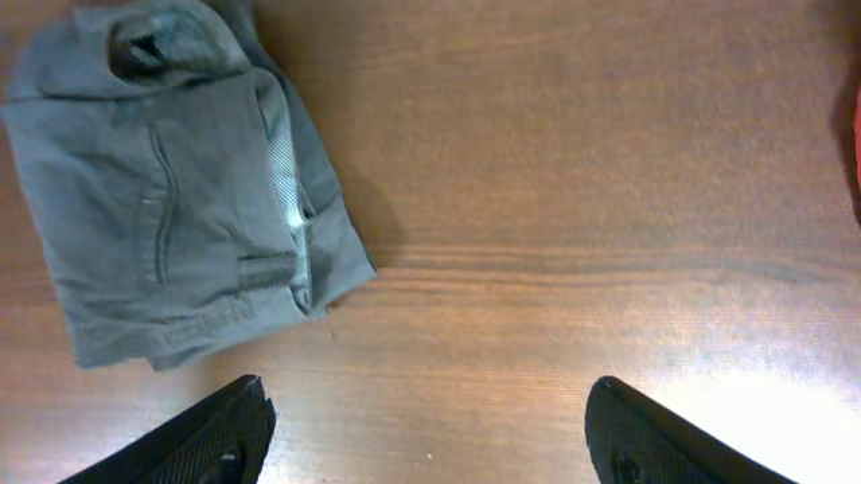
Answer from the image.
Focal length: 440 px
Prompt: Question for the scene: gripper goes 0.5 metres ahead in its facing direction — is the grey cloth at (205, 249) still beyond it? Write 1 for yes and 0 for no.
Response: 0

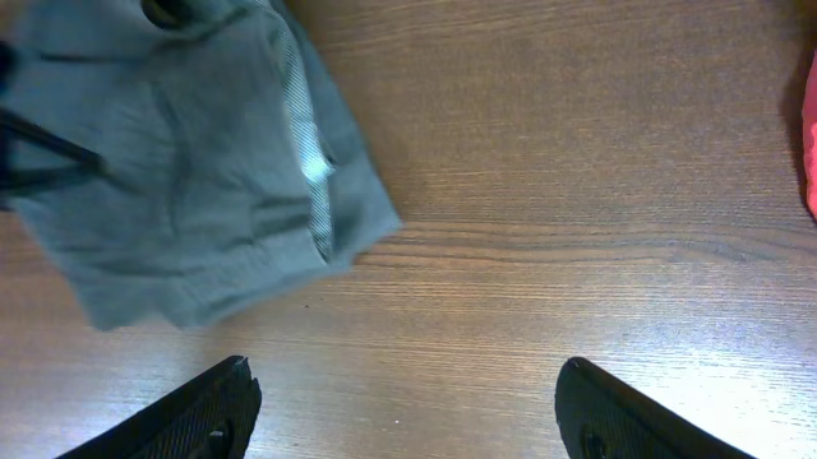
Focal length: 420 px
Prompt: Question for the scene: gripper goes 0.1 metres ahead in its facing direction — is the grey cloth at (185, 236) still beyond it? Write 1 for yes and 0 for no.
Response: 1

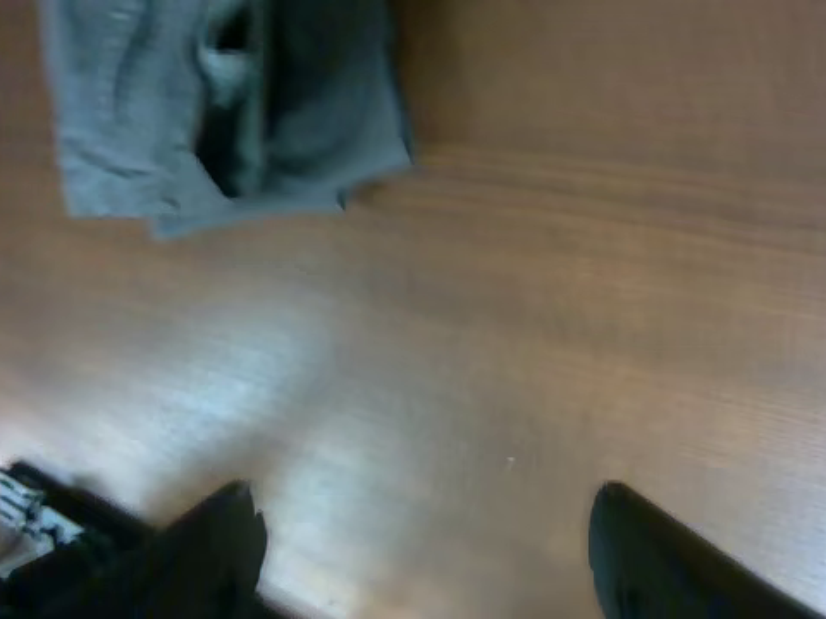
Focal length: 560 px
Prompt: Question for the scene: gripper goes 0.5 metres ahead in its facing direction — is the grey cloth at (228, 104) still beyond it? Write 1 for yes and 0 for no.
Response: 0

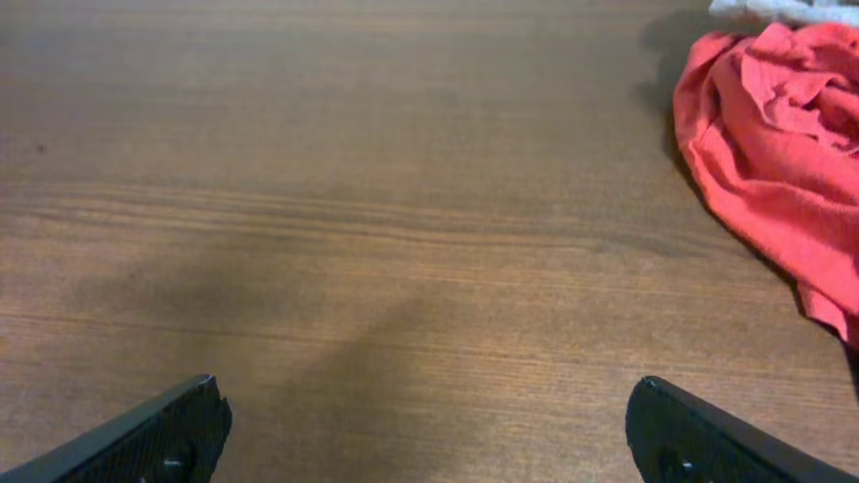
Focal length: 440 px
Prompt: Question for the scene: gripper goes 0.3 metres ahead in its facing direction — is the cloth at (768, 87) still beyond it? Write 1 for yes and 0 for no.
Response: 0

